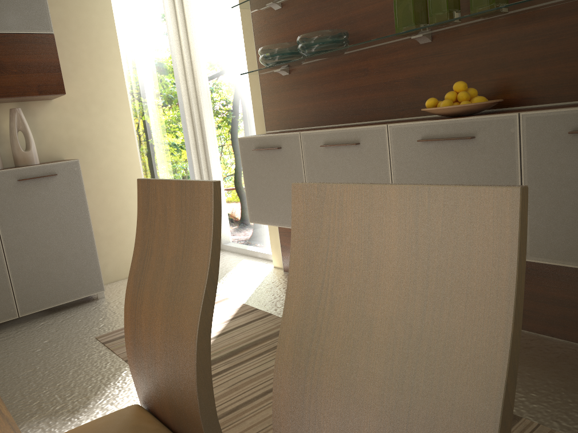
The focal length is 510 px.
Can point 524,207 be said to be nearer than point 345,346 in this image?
Yes

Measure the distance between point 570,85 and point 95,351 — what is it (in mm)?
2625

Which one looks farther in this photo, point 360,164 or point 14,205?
point 14,205

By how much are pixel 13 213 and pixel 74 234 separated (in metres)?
0.41

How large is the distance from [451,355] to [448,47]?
2.13 metres

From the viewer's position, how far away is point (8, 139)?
11.6ft

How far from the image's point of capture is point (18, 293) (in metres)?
3.33

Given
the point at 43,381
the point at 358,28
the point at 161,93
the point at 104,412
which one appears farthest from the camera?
the point at 161,93

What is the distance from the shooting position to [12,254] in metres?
3.29

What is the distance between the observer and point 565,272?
2200mm

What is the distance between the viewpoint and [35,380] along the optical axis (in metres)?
2.52

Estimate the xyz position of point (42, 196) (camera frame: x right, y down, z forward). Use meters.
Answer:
(-1.64, -0.13, 3.38)

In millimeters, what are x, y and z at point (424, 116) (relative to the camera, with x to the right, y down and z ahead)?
(688, -508, 2575)

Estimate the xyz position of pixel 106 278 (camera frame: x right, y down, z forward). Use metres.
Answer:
(-1.45, 0.49, 4.04)

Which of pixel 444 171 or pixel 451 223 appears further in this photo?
pixel 444 171

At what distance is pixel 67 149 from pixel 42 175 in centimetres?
47

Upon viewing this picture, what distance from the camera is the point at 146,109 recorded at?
14.0 ft

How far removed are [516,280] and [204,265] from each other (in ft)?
1.97

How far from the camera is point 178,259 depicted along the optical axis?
3.48 feet

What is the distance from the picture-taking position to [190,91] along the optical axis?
14.6ft

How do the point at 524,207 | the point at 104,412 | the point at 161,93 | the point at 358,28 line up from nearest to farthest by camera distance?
the point at 524,207, the point at 104,412, the point at 358,28, the point at 161,93

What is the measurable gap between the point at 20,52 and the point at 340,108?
207cm

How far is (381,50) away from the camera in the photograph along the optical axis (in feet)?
8.84
